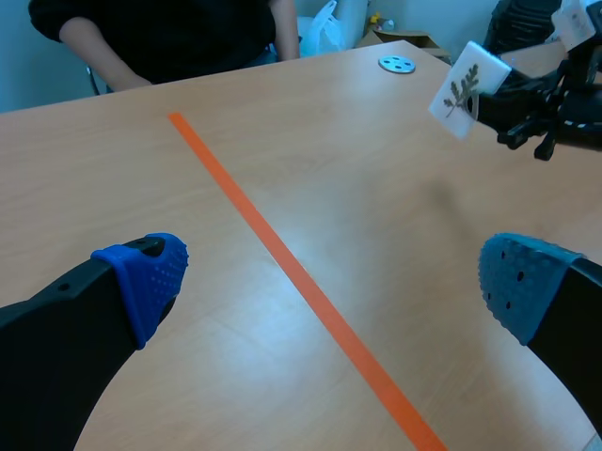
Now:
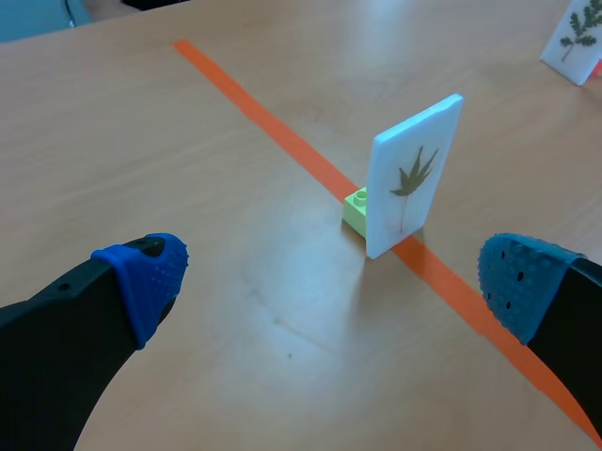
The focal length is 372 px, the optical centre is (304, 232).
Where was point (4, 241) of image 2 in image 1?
[46, 246]
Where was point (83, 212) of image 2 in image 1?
[97, 232]
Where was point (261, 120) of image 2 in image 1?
[222, 180]
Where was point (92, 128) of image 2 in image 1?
[107, 174]
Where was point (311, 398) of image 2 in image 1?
[221, 352]
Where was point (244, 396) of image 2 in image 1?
[183, 347]
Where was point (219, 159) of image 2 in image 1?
[190, 205]
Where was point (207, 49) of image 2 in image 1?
[193, 122]
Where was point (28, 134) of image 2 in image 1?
[63, 175]
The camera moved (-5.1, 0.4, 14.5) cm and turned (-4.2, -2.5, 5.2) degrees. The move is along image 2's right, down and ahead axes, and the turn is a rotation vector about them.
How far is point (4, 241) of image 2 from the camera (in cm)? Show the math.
Same point in image 1: (46, 246)
Lens distortion: small
With the camera's turn undone = (46, 246) rotated by (4.2, 2.5, -5.2) degrees = (71, 241)
Parallax in x = 71 - 4 = 67 px
Pixels from centre = 71 - 304 = -233 px
Depth = (focal length × move right - pixels from centre × move ahead) / parallax = (372 × (-5.1) - (-233) × 14.5) / 67 = (-1897.2 - (-3378.5)) / 67 = 1481.3 / 67 = 22.1 cm
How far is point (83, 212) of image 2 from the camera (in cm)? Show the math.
Same point in image 1: (97, 232)
Lens distortion: small
With the camera's turn undone = (97, 232) rotated by (4.2, 2.5, -5.2) degrees = (117, 223)
Parallax in x = 117 - 83 = 34 px
Pixels from centre = 117 - 304 = -187 px
Depth = (focal length × move right - pixels from centre × move ahead) / parallax = (372 × (-5.1) - (-187) × 14.5) / 34 = (-1897.2 - (-2711.5)) / 34 = 814.3 / 34 = 23.9 cm
